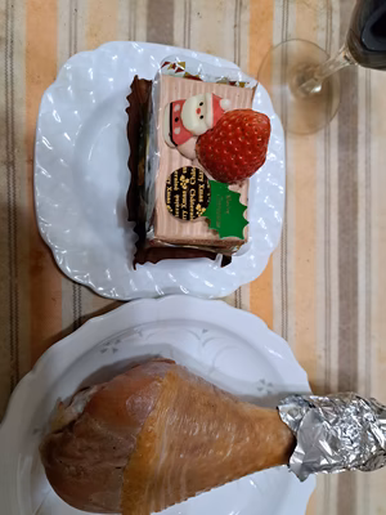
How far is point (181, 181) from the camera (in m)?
0.181
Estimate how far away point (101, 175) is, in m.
0.236
